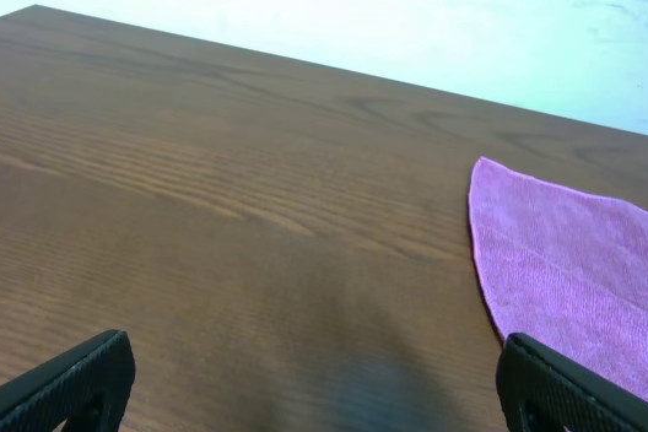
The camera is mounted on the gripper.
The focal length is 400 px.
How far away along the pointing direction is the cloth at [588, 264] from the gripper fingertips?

22.0 cm.

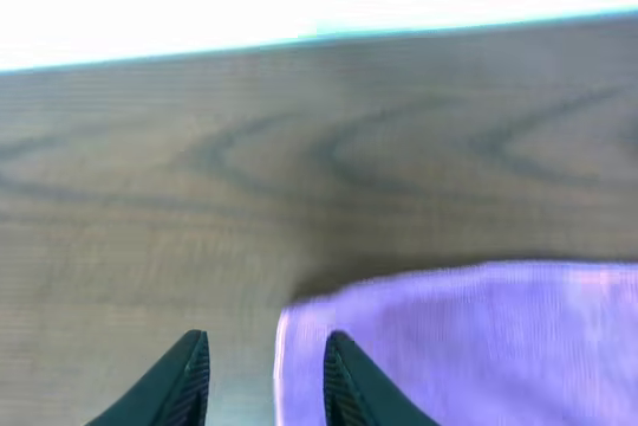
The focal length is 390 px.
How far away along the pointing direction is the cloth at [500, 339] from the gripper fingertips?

9.7 cm.

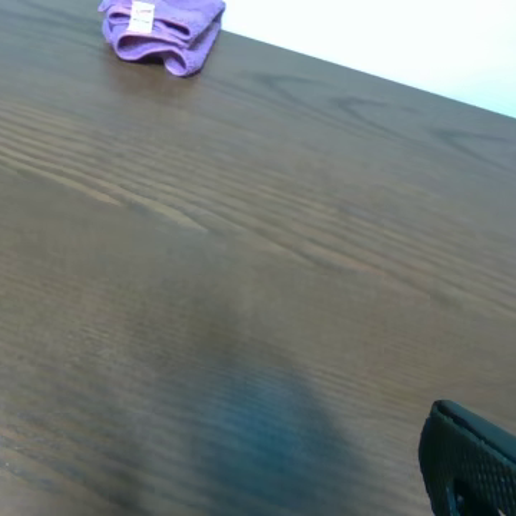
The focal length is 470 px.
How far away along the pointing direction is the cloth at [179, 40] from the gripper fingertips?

41.4 cm.

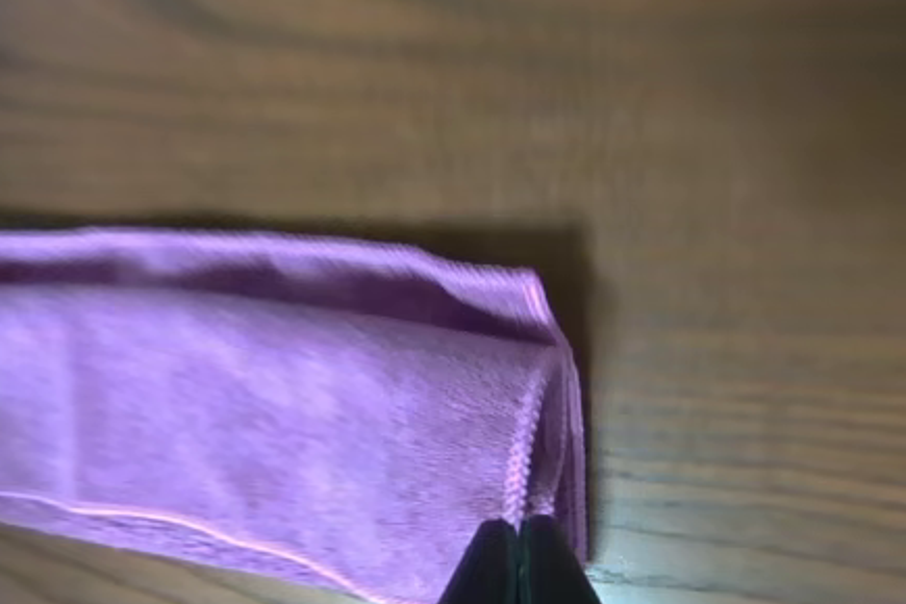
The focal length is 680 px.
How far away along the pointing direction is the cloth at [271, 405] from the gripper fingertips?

10.5 cm.

